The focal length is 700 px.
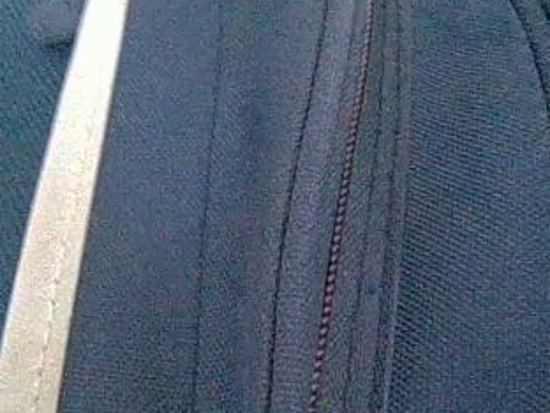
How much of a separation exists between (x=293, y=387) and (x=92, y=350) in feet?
0.151

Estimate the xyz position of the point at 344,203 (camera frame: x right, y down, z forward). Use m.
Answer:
(0.010, 0.000, 0.099)

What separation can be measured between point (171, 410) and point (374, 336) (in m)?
0.035

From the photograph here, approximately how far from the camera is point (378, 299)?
105 millimetres

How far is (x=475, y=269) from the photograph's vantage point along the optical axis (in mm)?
115

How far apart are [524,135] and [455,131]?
0.012 m

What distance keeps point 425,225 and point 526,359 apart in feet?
0.090

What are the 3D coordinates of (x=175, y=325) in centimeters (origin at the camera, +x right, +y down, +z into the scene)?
(-1.7, 2.0, 11.6)

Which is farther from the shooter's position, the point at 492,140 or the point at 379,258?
the point at 492,140

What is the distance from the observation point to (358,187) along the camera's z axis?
0.340 ft

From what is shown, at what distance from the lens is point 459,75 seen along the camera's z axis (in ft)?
0.446

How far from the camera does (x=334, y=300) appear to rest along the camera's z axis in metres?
0.094

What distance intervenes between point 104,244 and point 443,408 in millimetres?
64

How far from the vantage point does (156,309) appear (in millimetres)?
118

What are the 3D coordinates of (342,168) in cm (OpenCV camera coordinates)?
(1.0, -0.5, 10.0)

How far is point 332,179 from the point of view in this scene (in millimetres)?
98

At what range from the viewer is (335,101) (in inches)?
4.07

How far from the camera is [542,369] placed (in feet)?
0.346
